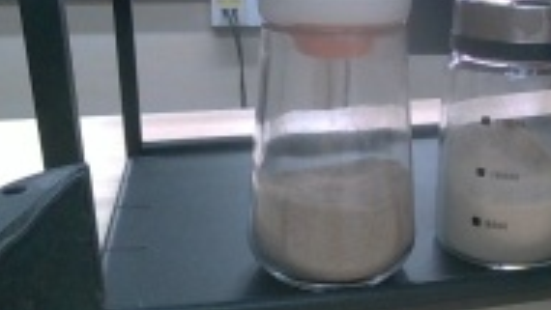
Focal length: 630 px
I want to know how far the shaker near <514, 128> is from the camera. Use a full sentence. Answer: The shaker near <514, 128> sits 10.9in from the camera.
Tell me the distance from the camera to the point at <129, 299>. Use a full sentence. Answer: From where the picture was taken, the point at <129, 299> is about 11.1in away.
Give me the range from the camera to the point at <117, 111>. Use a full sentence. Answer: The depth of the point at <117, 111> is 71.4in.
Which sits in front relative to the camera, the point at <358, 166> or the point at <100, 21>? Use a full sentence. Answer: Comparing how far the point at <358, 166> and the point at <100, 21> are from the camera, the nearer is the point at <358, 166>.
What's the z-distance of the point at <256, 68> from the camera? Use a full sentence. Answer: The distance from the camera to the point at <256, 68> comes out to 73.3in.
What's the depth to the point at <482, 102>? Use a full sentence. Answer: The image puts the point at <482, 102> at a depth of 11.1in.
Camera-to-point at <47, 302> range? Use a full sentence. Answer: Seen from the camera, the point at <47, 302> lies at a depth of 3.2in.
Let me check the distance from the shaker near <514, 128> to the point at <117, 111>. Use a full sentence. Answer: The straight-line distance between the shaker near <514, 128> and the point at <117, 111> is 64.3in.
